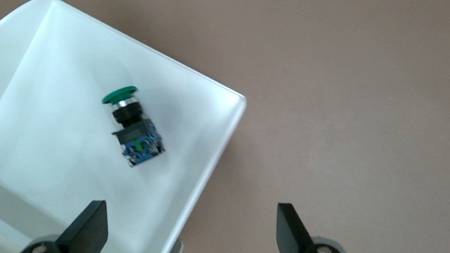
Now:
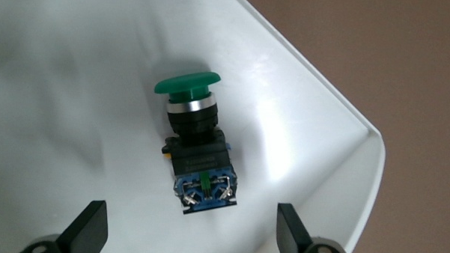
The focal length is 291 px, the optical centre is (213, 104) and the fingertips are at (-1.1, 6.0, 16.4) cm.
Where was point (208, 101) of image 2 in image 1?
[130, 100]
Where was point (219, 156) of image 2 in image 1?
[141, 128]
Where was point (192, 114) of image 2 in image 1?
[122, 109]
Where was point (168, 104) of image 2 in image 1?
[111, 107]
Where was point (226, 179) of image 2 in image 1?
[149, 141]
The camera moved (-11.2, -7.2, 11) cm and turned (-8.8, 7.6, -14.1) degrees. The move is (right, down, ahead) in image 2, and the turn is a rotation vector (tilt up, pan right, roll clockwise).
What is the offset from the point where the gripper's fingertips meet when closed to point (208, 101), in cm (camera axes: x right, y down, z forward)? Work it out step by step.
In image 1: (130, 100)
Lens distortion: small
Corrected for the turn = (130, 100) rotated by (8.8, -7.6, 14.1) degrees = (94, 27)
Disparity in x = 94 - 208 = -114 px
Pixels from centre = 94 - 213 = -119 px
Depth = (focal length * move right - pixels from centre * move ahead) / disparity = (291 * (-11.2) - (-119) * 11) / (-114) = (-3259.2 - (-1309)) / (-114) = -1950.2 / (-114) = 17.1 cm
Right of the camera = (x - centre x) * depth / focal length = (208 - 213) * 17.1 / 291 = -0.3 cm
Down from the camera = (y - centre y) * depth / focal length = (101 - 104) * 17.1 / 291 = -0.2 cm
From the fingertips = (right, down, depth) - fingertips = (-0.3, -0.2, 17.1) - (-1.1, 6.0, 16.4) = (0.8, -6.2, 0.7) cm
Would the fingertips close on that exact spot? no
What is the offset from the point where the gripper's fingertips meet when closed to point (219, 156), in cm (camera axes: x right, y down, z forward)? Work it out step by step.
In image 1: (141, 128)
Lens distortion: small
Corrected for the turn = (141, 128) rotated by (8.8, -7.6, 14.1) degrees = (100, 60)
Disparity in x = 100 - 219 = -119 px
Pixels from centre = 100 - 213 = -113 px
Depth = (focal length * move right - pixels from centre * move ahead) / disparity = (291 * (-11.2) - (-113) * 11) / (-119) = (-3259.2 - (-1243)) / (-119) = -2016.2 / (-119) = 16.9 cm
Right of the camera = (x - centre x) * depth / focal length = (219 - 213) * 16.9 / 291 = 0.3 cm
Down from the camera = (y - centre y) * depth / focal length = (156 - 104) * 16.9 / 291 = 3.0 cm
From the fingertips = (right, down, depth) - fingertips = (0.3, 3.0, 16.9) - (-1.1, 6.0, 16.4) = (1.4, -3.0, 0.5) cm
Would the fingertips close on that exact spot? no
